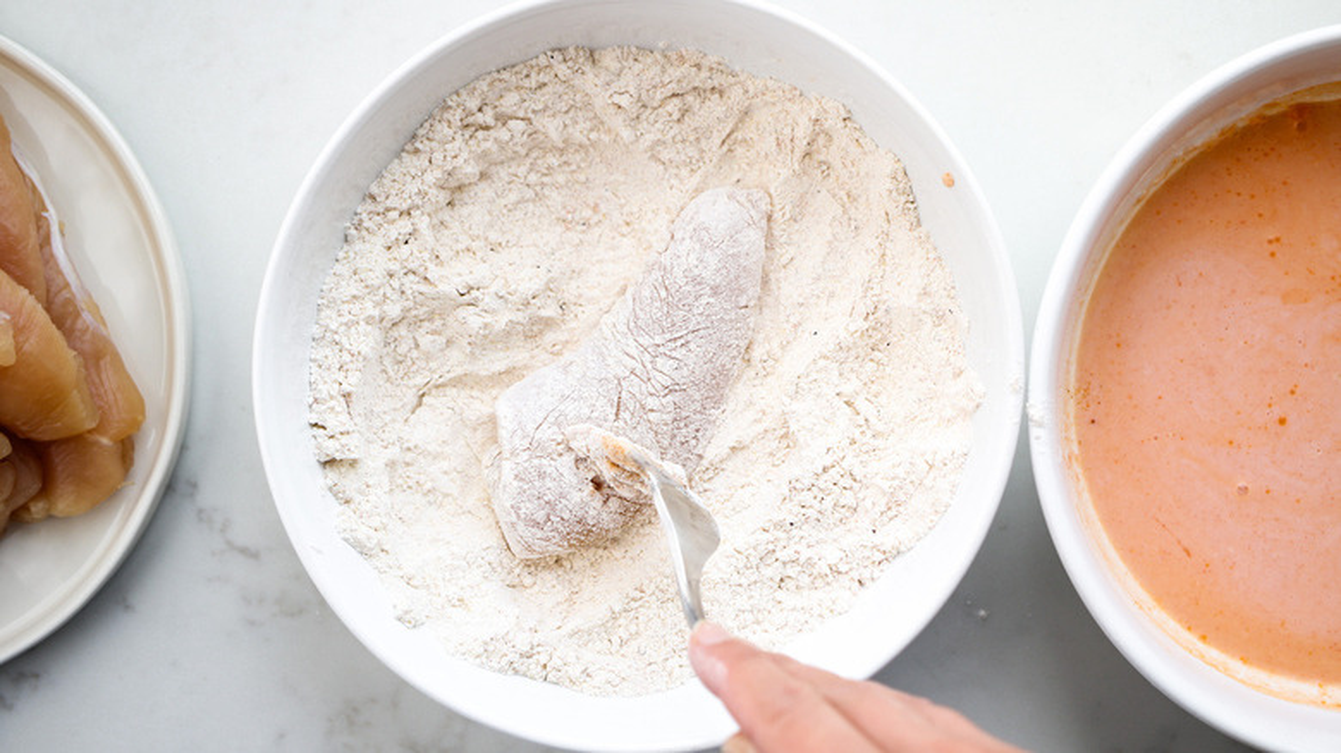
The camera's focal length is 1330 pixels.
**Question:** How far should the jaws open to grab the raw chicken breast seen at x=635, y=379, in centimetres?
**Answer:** Approximately 4.7 centimetres.

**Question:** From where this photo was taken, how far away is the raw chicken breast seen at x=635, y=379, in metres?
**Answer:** Approximately 0.400 metres.

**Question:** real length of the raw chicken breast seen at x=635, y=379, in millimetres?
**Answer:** Approximately 130 millimetres.

